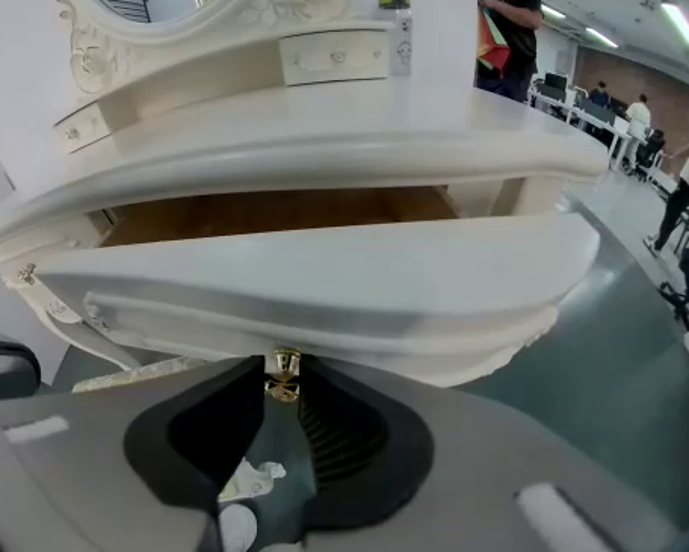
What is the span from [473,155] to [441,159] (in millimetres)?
21

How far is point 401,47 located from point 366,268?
1.569 ft

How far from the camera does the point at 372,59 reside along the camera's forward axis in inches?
10.78

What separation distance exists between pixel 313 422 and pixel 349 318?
2.05 inches

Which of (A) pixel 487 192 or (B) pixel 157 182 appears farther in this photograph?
(A) pixel 487 192

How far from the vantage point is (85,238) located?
144 millimetres

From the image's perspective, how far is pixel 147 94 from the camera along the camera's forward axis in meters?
0.279

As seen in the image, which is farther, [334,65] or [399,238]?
[334,65]

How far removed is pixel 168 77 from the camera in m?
0.270

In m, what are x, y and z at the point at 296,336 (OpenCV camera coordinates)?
(-0.022, 0.029, 0.107)

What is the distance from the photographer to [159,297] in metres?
0.098

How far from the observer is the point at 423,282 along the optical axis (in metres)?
0.101

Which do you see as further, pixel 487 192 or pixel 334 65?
pixel 334 65

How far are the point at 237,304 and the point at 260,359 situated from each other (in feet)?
0.090

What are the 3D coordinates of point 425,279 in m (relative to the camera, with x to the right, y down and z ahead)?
(0.035, 0.002, 0.101)

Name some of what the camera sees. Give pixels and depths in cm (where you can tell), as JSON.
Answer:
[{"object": "dressing table", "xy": [262, 164], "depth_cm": 10.6}, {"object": "brass knob", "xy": [281, 371]}]

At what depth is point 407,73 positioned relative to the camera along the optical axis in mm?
355

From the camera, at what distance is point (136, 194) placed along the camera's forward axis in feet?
0.357
